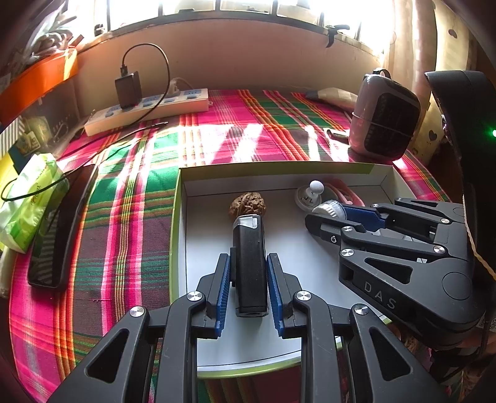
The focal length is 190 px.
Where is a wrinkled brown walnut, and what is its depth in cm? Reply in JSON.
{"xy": [248, 203], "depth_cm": 14.4}
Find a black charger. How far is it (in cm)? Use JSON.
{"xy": [127, 90], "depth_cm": 24.3}
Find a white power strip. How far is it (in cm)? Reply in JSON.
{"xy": [145, 110], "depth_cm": 26.7}
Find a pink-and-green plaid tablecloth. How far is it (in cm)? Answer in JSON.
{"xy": [130, 217], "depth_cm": 15.6}
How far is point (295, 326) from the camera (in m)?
0.063
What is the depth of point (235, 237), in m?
0.123
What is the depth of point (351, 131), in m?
0.243
